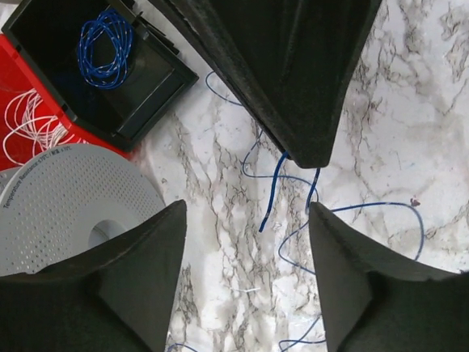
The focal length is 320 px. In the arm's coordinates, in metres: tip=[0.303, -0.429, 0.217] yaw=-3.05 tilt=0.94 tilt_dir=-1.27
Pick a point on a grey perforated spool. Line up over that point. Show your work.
Grey perforated spool: pixel (73, 188)
Going straight down, the gripper lands at: (304, 194)
Offset right in the picture: about -0.171 m
Offset up in the picture: about 0.007 m
Picture right, in the arm's axes = (cos(yaw), sin(yaw)) = (cos(-3.05), sin(-3.05)) = (-0.996, -0.091)
Picture up, in the arm's axes = (-sin(yaw), cos(yaw)) = (0.091, -0.996)
Move = offset right * picture right + offset up * picture up = -0.171 * (-0.996, -0.091) + 0.007 * (0.091, -0.996) = (0.171, 0.009) m
New position = tip + move = (0.303, -0.429) + (0.171, 0.009) = (0.474, -0.420) m
Distance to move = sqrt(0.171^2 + 0.009^2) = 0.171 m
Lined up to begin with (within 0.02 m)? 0.171 >= 0.02, so no
